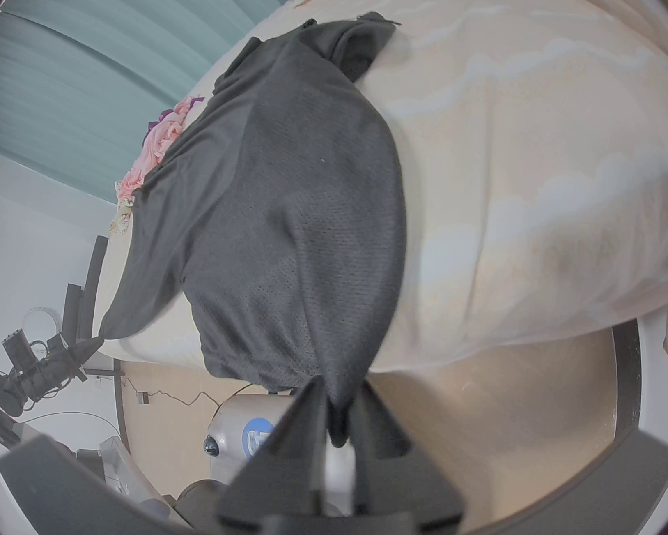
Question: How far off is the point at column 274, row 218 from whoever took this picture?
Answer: Its depth is about 9 cm.

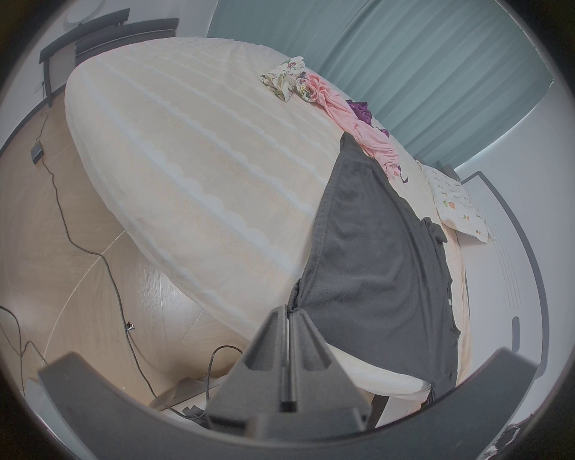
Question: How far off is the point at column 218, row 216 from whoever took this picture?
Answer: Its depth is about 14 cm.

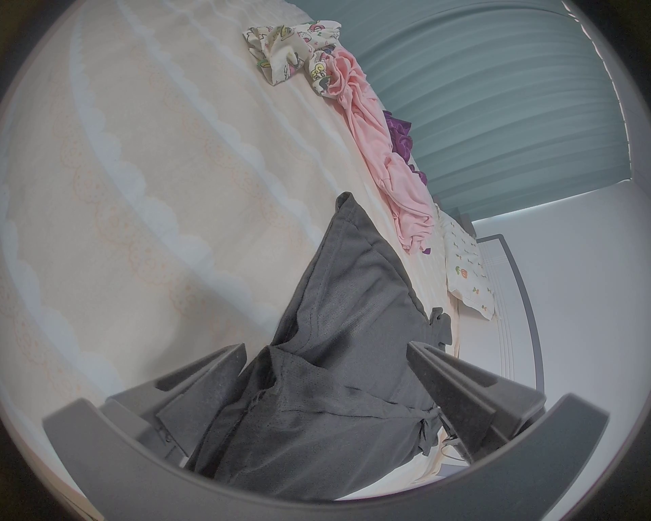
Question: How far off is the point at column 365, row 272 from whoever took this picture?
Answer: Its depth is about 18 cm.

